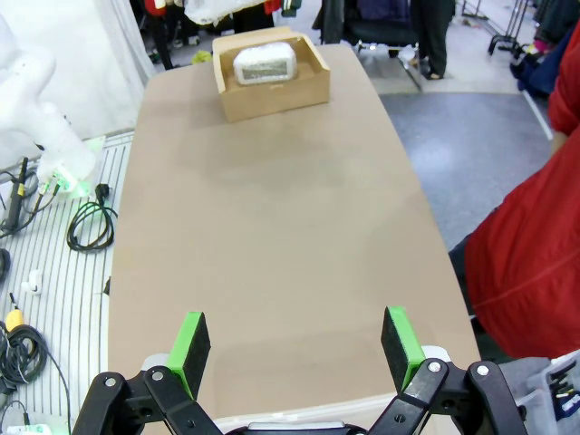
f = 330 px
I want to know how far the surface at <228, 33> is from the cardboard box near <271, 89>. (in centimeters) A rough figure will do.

245 cm

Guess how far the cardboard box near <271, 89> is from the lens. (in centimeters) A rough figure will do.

66 cm

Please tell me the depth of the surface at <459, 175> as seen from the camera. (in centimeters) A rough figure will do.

174 cm

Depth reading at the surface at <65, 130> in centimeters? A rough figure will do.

72 cm

